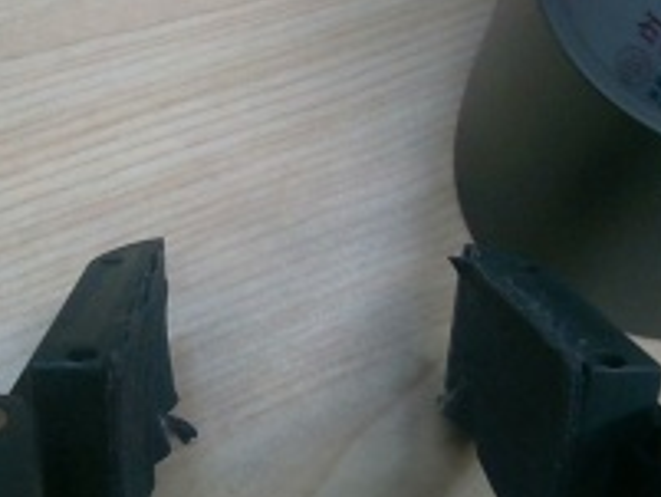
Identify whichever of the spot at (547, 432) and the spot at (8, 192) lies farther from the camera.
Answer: The spot at (8, 192).
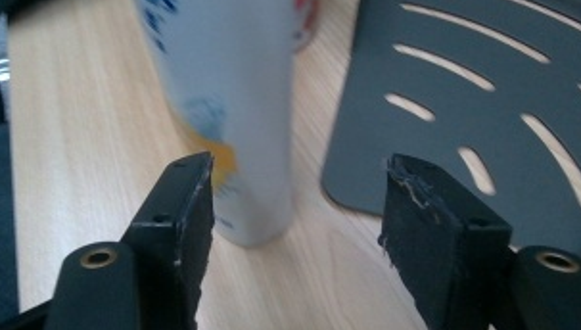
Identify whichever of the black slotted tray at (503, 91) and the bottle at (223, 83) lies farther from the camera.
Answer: The black slotted tray.
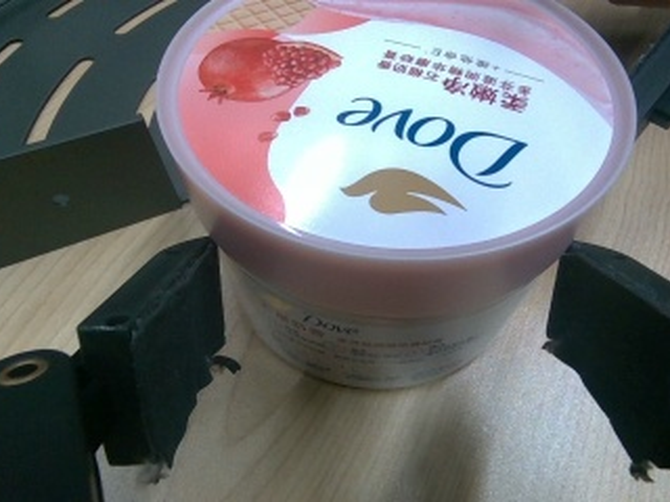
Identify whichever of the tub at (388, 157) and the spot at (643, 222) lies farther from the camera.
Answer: The spot at (643, 222).
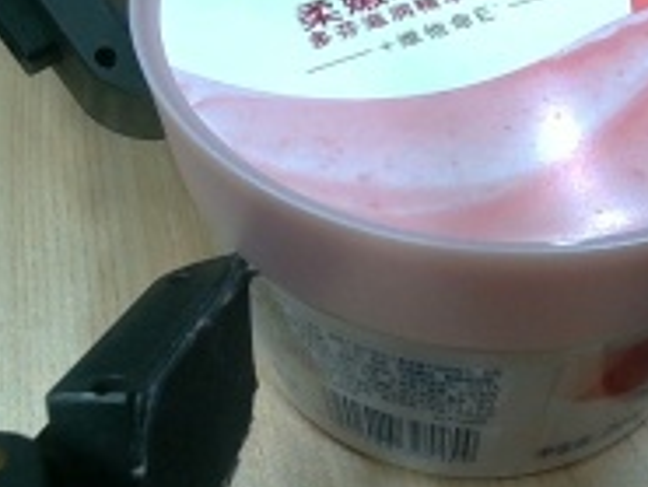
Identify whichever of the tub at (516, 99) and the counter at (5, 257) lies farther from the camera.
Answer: The counter.
